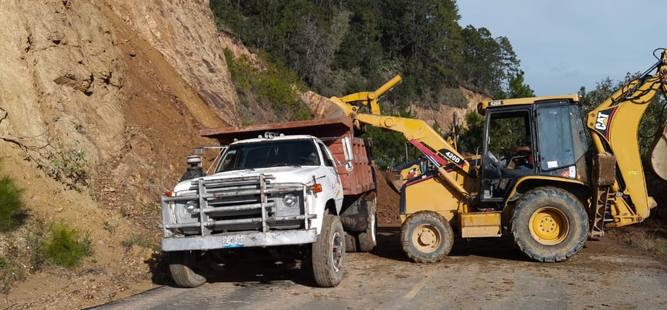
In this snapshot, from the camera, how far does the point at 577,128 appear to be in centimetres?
1071

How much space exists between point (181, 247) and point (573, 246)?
6.42 m

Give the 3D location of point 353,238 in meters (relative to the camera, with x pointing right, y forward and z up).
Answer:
(0.41, 12.64, -1.72)

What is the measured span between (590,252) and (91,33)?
496 inches

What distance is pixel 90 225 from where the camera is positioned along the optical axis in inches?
431

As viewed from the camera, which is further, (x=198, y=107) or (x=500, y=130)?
(x=198, y=107)

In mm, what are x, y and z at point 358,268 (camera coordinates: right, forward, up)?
(433, 10510, -1947)

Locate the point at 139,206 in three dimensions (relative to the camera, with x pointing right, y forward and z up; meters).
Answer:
(-4.09, 12.90, -1.09)

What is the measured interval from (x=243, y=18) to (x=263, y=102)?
15.7 m

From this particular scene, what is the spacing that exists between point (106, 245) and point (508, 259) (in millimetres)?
7126

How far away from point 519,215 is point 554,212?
0.66 meters

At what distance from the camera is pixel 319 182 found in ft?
28.7

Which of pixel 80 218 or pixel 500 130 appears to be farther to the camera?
pixel 500 130

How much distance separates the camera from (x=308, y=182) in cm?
836

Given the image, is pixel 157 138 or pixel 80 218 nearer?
pixel 80 218

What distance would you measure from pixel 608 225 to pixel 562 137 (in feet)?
5.81

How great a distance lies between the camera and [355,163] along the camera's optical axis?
1165cm

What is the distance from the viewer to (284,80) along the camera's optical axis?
3602 centimetres

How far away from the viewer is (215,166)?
9822 millimetres

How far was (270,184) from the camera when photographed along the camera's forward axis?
8.13 meters

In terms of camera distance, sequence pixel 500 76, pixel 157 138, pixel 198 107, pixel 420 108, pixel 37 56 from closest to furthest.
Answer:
pixel 37 56 → pixel 157 138 → pixel 198 107 → pixel 420 108 → pixel 500 76

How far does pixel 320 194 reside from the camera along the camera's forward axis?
8.49 m

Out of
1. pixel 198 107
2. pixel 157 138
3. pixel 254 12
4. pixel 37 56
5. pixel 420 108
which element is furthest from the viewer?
pixel 420 108
